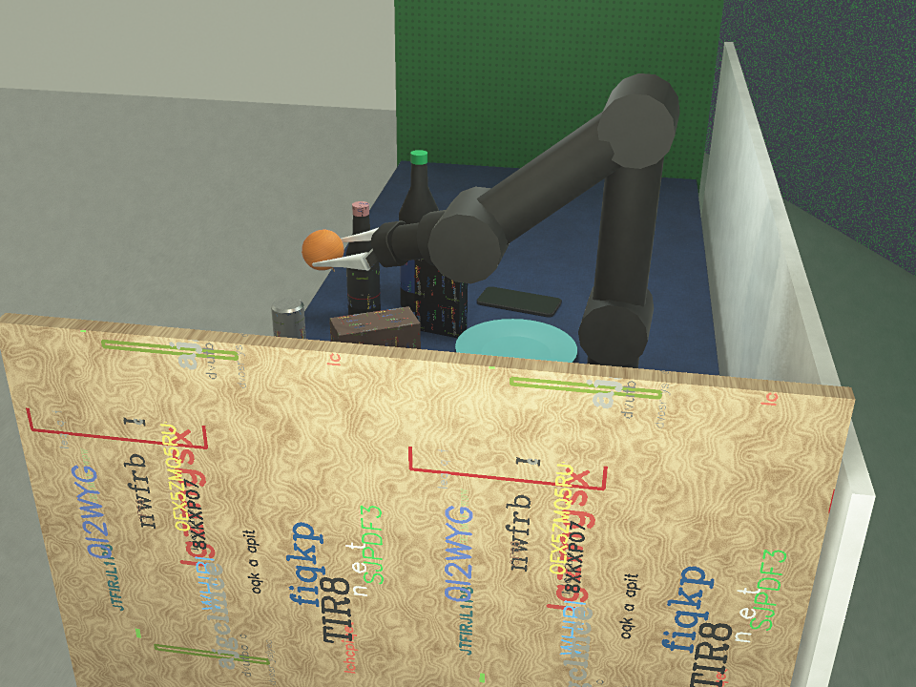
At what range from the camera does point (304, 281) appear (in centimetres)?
418.0

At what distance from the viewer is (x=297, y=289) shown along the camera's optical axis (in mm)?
4118

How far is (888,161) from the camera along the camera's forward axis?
4.34m

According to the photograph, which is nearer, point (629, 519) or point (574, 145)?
point (629, 519)

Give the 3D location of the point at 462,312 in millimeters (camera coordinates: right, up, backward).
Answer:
(8, 56, -1879)

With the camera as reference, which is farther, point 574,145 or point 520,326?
point 520,326

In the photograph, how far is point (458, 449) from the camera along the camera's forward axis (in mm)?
974

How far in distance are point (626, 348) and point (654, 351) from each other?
364 millimetres

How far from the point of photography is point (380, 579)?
41.96 inches

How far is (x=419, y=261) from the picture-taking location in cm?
184.7

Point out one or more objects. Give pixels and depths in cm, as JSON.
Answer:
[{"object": "phone", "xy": [519, 301], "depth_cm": 200.5}]

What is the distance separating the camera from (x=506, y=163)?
2.71 m

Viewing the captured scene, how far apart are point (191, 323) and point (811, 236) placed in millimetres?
2712

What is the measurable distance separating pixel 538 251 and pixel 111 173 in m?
3.65

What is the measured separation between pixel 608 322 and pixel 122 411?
2.392 ft

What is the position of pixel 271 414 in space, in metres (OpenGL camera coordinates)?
(-0.177, -0.067, -0.989)

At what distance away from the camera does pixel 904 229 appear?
14.169ft

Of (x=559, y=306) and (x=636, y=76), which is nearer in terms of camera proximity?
(x=636, y=76)
